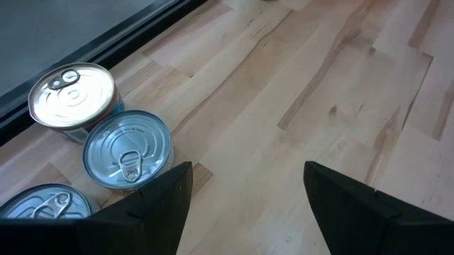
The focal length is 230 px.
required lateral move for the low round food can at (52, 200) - left
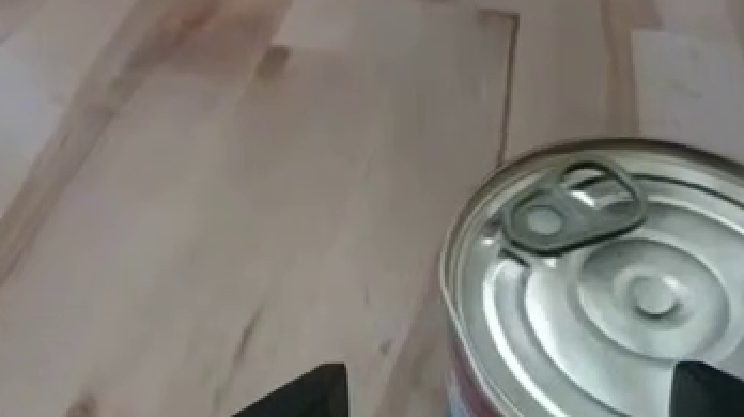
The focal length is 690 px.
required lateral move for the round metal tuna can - right
